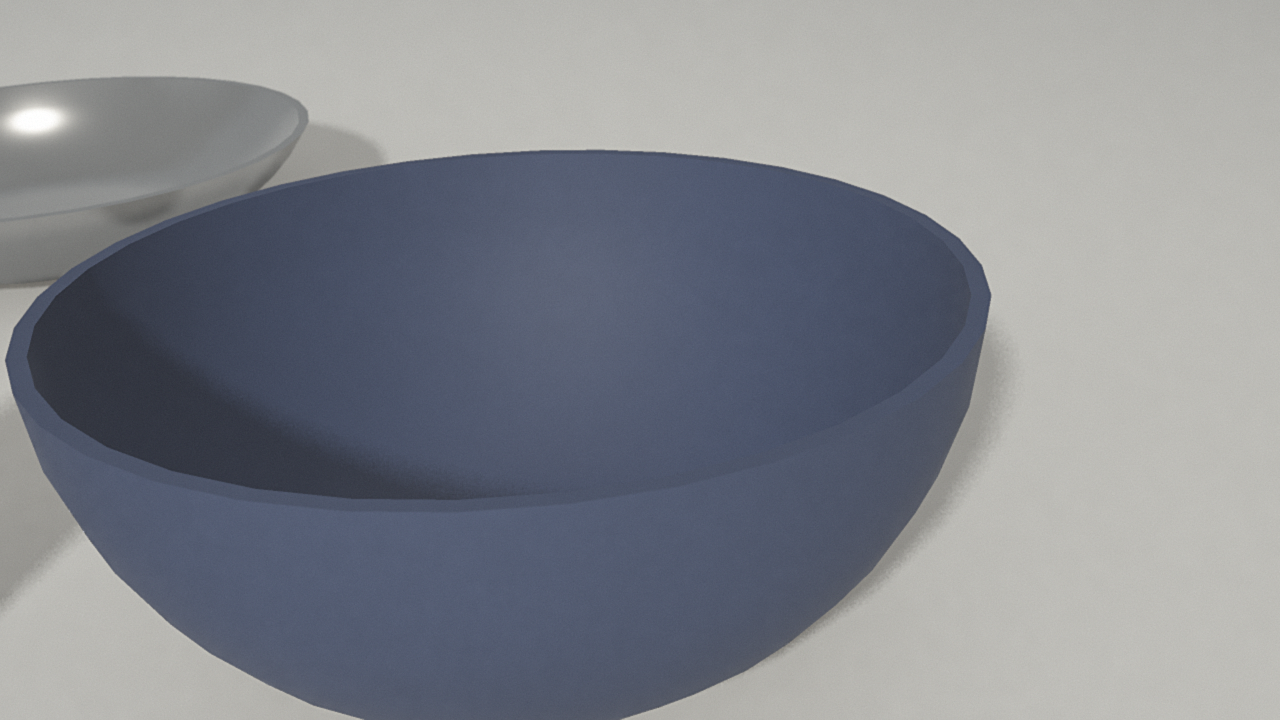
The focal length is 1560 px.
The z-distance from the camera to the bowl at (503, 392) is 31.5 cm.
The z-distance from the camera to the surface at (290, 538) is 18.5 cm.
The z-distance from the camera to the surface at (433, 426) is 31.0 cm.
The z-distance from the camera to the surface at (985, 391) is 34.9 cm.
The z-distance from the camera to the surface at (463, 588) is 18.5 cm.
